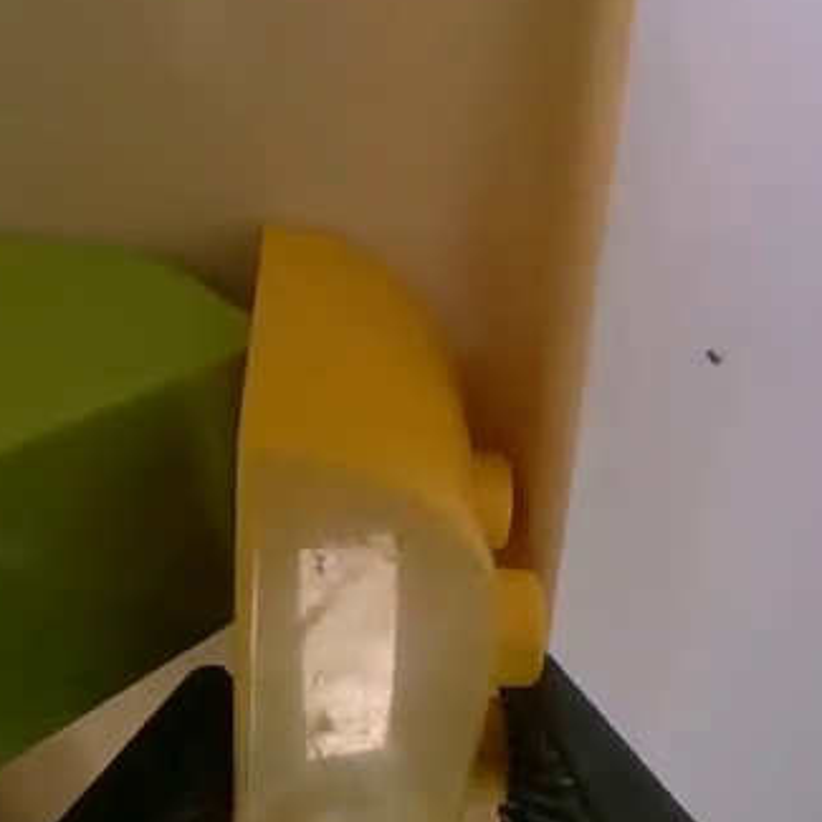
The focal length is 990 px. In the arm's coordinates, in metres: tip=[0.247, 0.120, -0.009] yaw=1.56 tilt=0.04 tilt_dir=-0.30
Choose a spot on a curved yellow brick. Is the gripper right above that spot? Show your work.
Curved yellow brick: pixel (347, 628)
Where the gripper would land: (373, 714)
Error right in the image ≈ -0.001 m
Error up in the image ≈ 0.027 m
Image right, in the arm's axes = (cos(yaw), sin(yaw)) = (cos(1.56), sin(1.56)) = (0.011, 1.000)
Image up, in the arm's axes = (-sin(yaw), cos(yaw)) = (-1.000, 0.011)
Move = error right · image right + error up · image up = -0.001 · (0.011, 1.000) + 0.027 · (-1.000, 0.011) = (-0.027, -0.001) m
Goal = tip + move = (0.247, 0.120) + (-0.027, -0.001) = (0.220, 0.119) m
Length of the move = √((-0.027)² + (-0.001)²) = 0.027 m
Lined up (within 0.02 m)? 0.027 ≥ 0.02, so no
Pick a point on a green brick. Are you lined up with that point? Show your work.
Green brick: pixel (84, 474)
Where the gripper would land: (373, 714)
Error right in the image ≈ -0.019 m
Error up in the image ≈ 0.036 m
Image right, in the arm's axes = (cos(yaw), sin(yaw)) = (cos(1.56), sin(1.56)) = (0.011, 1.000)
Image up, in the arm's axes = (-sin(yaw), cos(yaw)) = (-1.000, 0.011)
Move = error right · image right + error up · image up = -0.019 · (0.011, 1.000) + 0.036 · (-1.000, 0.011) = (-0.036, -0.019) m
Goal = tip + move = (0.247, 0.120) + (-0.036, -0.019) = (0.211, 0.101) m
Length of the move = √((-0.036)² + (-0.019)²) = 0.041 m
Lined up (within 0.02 m)? 0.041 ≥ 0.02, so no
